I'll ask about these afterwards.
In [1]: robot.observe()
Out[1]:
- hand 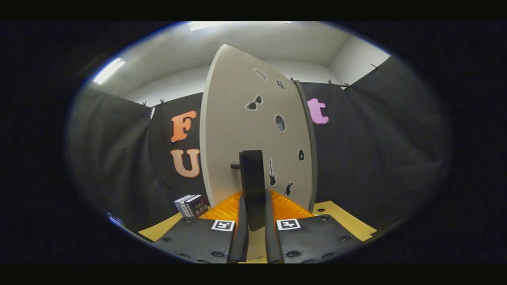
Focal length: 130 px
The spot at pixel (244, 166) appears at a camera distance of 11 cm.
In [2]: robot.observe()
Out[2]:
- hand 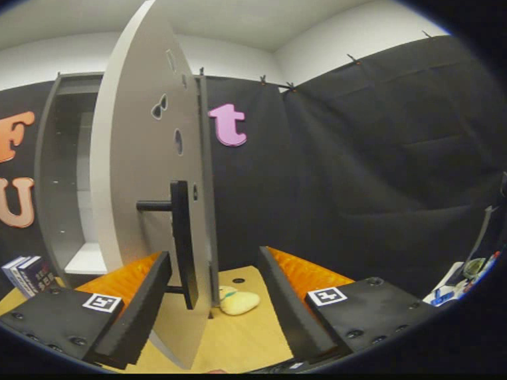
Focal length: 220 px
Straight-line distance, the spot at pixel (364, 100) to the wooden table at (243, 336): 128 cm.
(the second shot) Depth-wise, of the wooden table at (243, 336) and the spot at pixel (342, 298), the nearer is the spot at pixel (342, 298).
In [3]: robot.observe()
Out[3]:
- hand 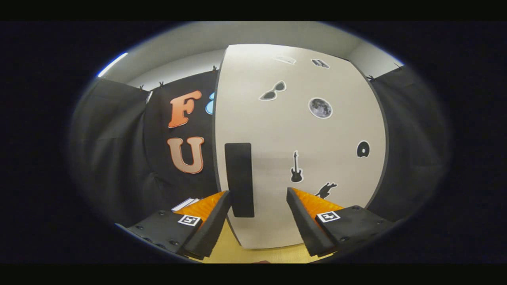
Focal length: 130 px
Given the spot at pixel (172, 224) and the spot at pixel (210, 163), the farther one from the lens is the spot at pixel (210, 163).
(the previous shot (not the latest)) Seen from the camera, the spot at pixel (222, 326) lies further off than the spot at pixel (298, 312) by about 44 cm.
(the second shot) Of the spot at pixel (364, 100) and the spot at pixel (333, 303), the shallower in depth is the spot at pixel (333, 303).
